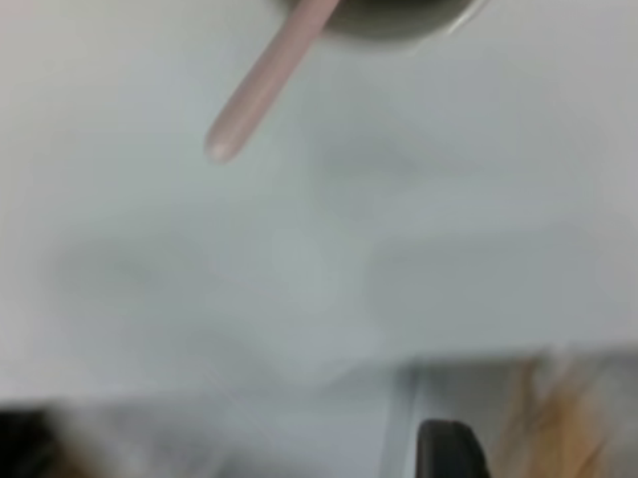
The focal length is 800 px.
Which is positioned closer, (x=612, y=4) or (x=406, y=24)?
(x=406, y=24)

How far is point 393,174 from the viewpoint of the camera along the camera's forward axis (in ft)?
1.296

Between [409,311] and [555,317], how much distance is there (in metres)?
0.080

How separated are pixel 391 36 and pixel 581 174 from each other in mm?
159

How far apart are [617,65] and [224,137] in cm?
18.7

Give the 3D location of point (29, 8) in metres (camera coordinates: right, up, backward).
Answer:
(-0.145, 0.116, -0.405)

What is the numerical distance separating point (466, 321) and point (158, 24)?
0.225 m

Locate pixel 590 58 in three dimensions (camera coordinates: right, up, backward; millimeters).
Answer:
(104, 69, -319)

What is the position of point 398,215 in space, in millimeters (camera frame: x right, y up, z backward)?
(40, 12, -412)

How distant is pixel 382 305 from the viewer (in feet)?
1.520

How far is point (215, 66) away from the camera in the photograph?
388 mm

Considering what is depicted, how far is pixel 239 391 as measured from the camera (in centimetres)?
58.7

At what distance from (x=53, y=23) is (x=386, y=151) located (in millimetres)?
180

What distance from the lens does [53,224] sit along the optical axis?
0.529 metres

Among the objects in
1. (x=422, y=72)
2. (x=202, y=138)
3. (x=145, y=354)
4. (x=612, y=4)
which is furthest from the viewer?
(x=145, y=354)

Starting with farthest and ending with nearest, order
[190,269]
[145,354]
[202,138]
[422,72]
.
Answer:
[145,354]
[190,269]
[202,138]
[422,72]

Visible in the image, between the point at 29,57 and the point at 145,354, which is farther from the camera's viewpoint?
the point at 145,354

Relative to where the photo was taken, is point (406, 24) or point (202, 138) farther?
point (202, 138)

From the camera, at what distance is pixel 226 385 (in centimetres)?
58.7

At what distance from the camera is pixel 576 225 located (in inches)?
14.86

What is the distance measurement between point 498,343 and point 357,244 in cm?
9.6

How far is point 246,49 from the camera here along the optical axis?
37.5 centimetres

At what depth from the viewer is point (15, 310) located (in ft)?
2.061
